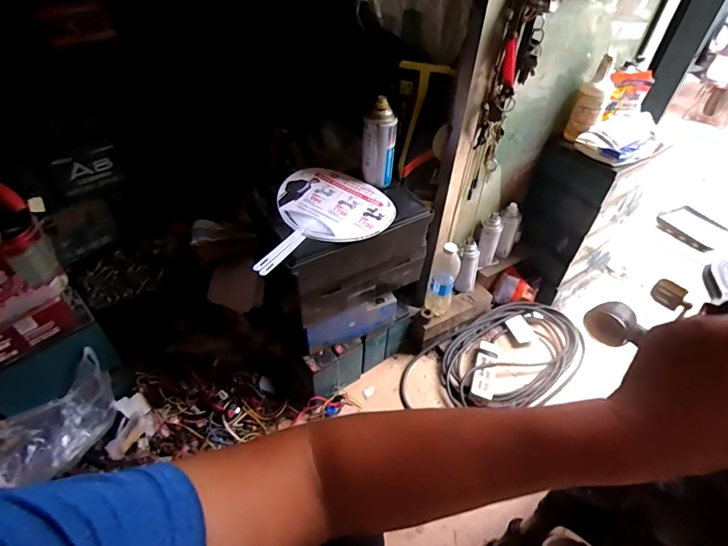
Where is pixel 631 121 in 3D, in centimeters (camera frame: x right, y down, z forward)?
(68.5, -38.9, 107.7)

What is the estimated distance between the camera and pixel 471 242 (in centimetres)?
111.8

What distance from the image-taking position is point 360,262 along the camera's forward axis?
0.804 metres

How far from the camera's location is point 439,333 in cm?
115.9

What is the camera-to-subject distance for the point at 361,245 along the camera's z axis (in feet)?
2.513

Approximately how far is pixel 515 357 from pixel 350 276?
0.615 meters

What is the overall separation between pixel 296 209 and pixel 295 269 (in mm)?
134

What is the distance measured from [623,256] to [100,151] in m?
1.682

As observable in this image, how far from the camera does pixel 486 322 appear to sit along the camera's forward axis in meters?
1.236

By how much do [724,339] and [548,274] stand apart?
1.054 metres

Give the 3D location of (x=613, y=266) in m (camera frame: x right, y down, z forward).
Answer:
(0.881, -0.024, 1.483)

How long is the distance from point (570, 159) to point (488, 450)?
1054 mm

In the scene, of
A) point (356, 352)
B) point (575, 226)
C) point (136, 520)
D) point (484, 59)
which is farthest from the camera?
point (575, 226)

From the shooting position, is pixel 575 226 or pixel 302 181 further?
pixel 575 226

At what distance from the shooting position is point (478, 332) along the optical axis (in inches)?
47.93

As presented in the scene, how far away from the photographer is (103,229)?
106.5 cm

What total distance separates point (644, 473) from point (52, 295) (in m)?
0.818

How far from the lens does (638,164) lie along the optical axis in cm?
104.5

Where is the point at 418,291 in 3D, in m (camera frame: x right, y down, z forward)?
(0.156, 0.053, 1.180)

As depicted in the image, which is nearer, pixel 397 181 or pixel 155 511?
pixel 155 511

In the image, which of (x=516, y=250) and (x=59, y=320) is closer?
(x=59, y=320)

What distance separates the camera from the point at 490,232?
1.123m

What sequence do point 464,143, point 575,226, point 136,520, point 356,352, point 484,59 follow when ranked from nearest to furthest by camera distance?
point 136,520 < point 484,59 < point 464,143 < point 356,352 < point 575,226
